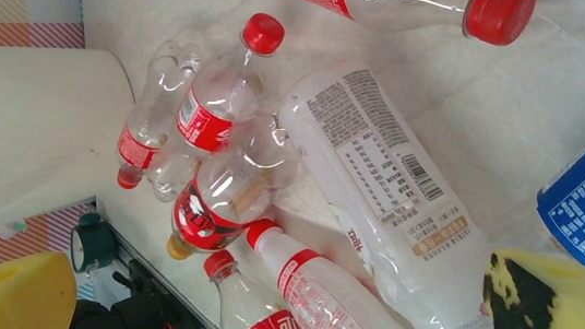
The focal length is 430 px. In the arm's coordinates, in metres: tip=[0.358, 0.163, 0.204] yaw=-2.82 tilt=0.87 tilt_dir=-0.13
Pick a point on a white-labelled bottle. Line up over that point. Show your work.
White-labelled bottle: at (385, 176)
Where the gripper would land: (545, 145)
Offset right in the picture ≈ -0.062 m
Offset up in the picture ≈ -0.017 m
Picture right, in the arm's axes = (cos(yaw), sin(yaw)) = (cos(-2.82), sin(-2.82)) = (-0.949, -0.316)
Picture up, in the arm's axes = (-sin(yaw), cos(yaw)) = (0.316, -0.949)
Move = offset right × picture right + offset up × picture up = -0.062 × (-0.949, -0.316) + (-0.017) × (0.316, -0.949) = (0.053, 0.036) m
Target = tip + move = (0.358, 0.163) + (0.053, 0.036) = (0.411, 0.199) m
Distance to move = √(0.053² + 0.036²) = 0.064 m
Lined up before the move (within 0.02 m)? 0.064 ≥ 0.02, so no
